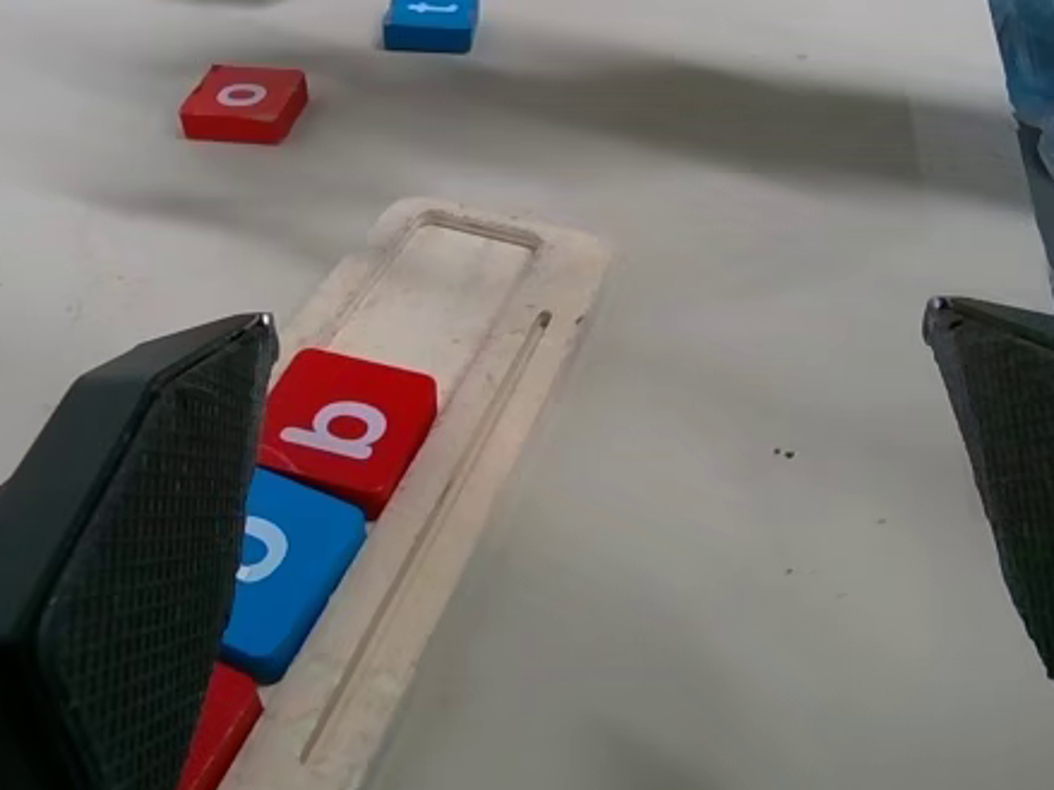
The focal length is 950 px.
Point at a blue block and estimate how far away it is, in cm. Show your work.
Position in the image: (430, 15)
Endpoints: (382, 18), (476, 24)
Size in the image = sqrt((476 - 382)^2 + (24 - 18)^2) = 94 px
True size ≈ 3.3 cm
Depth = focal length * true size / size in the image = 950 * 3.3 / 94 = 33.4 cm
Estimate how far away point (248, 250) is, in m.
0.238
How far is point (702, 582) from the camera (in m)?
0.167
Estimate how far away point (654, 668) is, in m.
0.154
